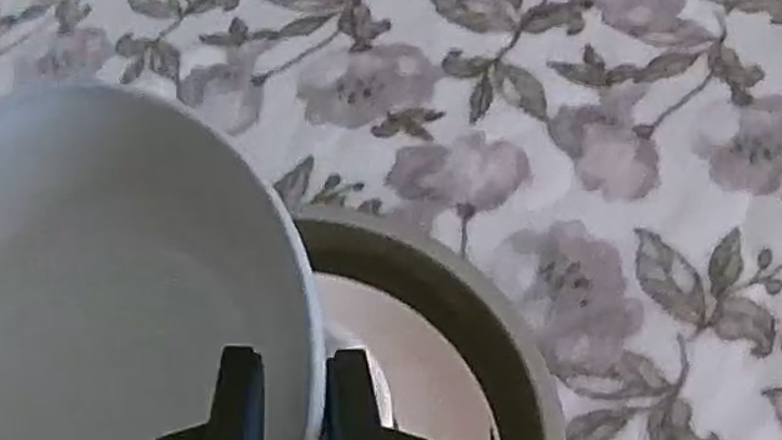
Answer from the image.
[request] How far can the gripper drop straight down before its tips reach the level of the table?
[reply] 18.8cm
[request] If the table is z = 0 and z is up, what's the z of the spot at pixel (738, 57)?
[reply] 0.0cm
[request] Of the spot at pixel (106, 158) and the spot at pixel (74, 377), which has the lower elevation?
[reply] The spot at pixel (74, 377)
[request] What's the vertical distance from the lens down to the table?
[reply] 31.0cm
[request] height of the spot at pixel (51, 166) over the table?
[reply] 20.1cm
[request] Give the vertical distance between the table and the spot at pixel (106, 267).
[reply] 18.6cm
